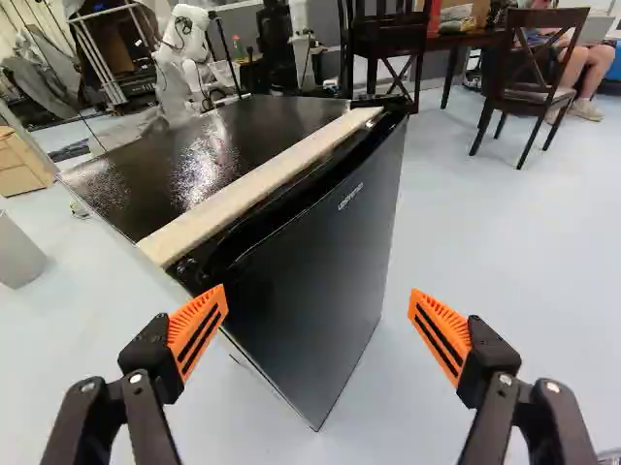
[request] The fridge at [330, 261] — depth? Answer in a sentence.
[reply] It's roughly 0.36 m from the lens.
[request] Which of the smooth wooden chair at [531, 95] or the pale strip at [265, 180] is the shorter distance from the camera? Tell me briefly.
[reply] Looks like the pale strip.
[request] Work out how far the spot at [85, 176] is from the smooth wooden chair at [531, 95]. Answer in a sentence.
[reply] It comes to 2.23 m.
[request] Say the depth of the spot at [85, 176]. Tell me briefly.
[reply] 0.34 m, roughly.
[request] Identify whichever of the spot at [88, 67] and the spot at [452, 188] lies farther from the camera. Answer in a sentence.
[reply] That's the spot at [88, 67].
[request] What's the range from the camera to the spot at [418, 120]? Answer in a sentence.
[reply] I'd say 2.54 m.
[request] Along the viewing direction, how far away is the spot at [198, 47]? Answer in a sentence.
[reply] The camera is 1.95 m from the spot at [198, 47].
[request] Tell me the distance from the viewpoint to the spot at [422, 315]. Answer in a sentence.
[reply] It's 0.16 m away.
